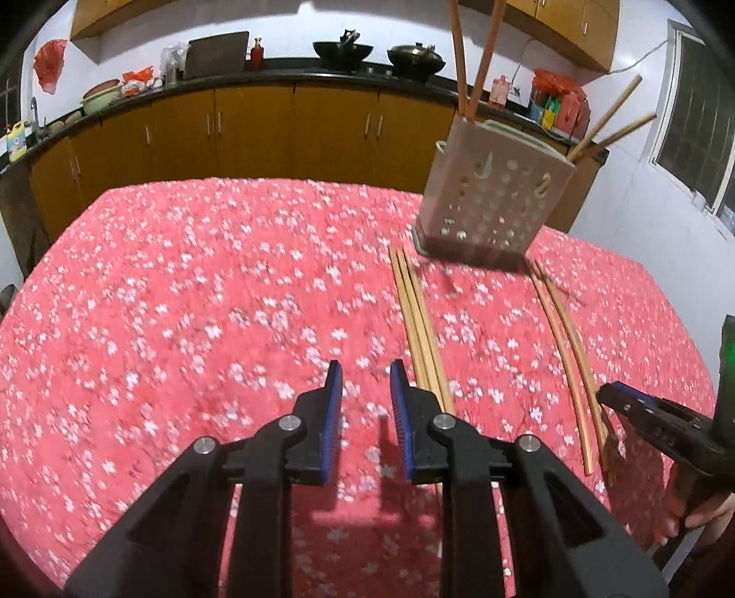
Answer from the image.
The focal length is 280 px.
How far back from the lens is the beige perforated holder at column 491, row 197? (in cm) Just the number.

23.2

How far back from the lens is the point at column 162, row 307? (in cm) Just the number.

18.6

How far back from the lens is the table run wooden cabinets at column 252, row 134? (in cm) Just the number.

109.3

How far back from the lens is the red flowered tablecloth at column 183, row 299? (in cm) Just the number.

19.5

